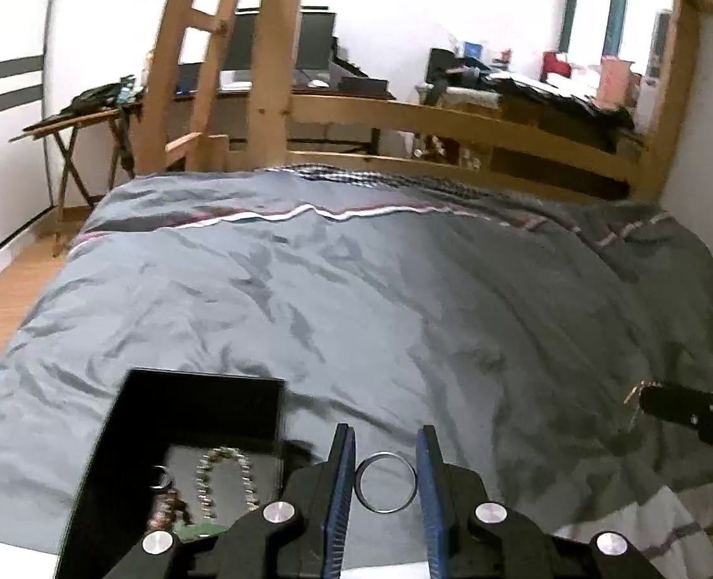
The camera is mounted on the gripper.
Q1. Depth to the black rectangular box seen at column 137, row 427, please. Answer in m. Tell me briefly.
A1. Approximately 0.234 m.

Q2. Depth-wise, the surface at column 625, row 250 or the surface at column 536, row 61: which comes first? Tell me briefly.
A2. Closer: the surface at column 625, row 250

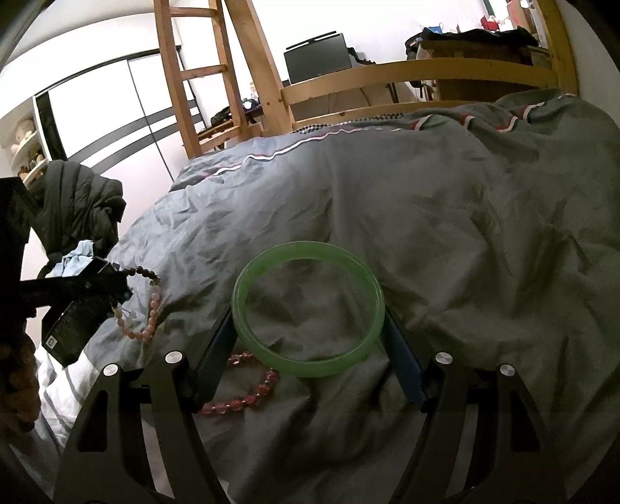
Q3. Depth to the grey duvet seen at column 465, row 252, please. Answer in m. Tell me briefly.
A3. Approximately 0.144 m.

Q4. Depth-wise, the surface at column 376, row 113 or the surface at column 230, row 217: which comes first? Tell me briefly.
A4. Closer: the surface at column 230, row 217

